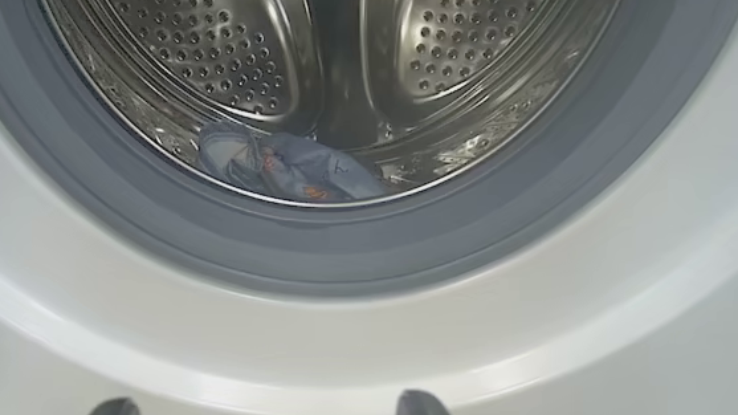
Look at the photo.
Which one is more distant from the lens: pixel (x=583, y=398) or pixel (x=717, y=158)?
Pixel (x=583, y=398).

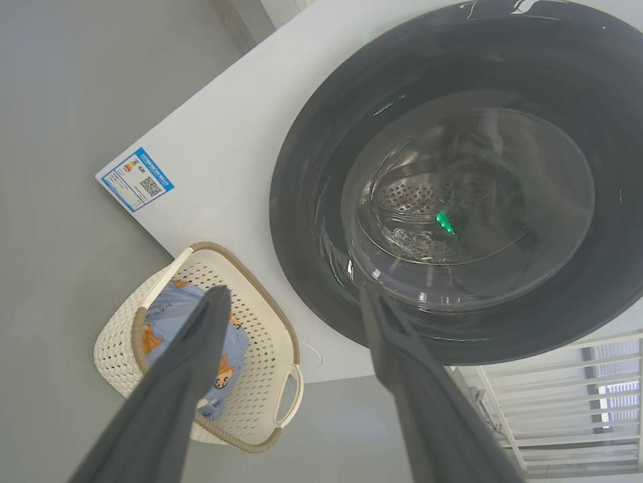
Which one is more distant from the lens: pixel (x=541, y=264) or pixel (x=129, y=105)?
Pixel (x=129, y=105).

